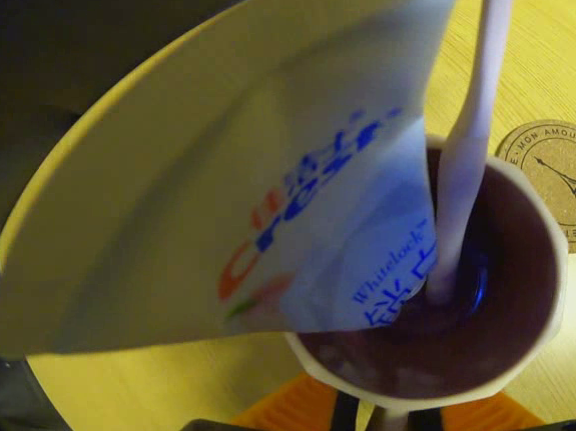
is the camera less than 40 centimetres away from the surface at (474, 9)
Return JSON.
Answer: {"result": true}
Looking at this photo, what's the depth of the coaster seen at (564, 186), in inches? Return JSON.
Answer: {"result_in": 5.3}
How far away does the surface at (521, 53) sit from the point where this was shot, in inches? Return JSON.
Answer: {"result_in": 6.4}
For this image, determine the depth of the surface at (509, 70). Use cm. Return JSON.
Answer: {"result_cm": 16.4}
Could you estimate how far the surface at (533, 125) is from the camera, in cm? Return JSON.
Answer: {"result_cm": 14.9}
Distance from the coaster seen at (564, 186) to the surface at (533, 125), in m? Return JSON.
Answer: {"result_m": 0.050}
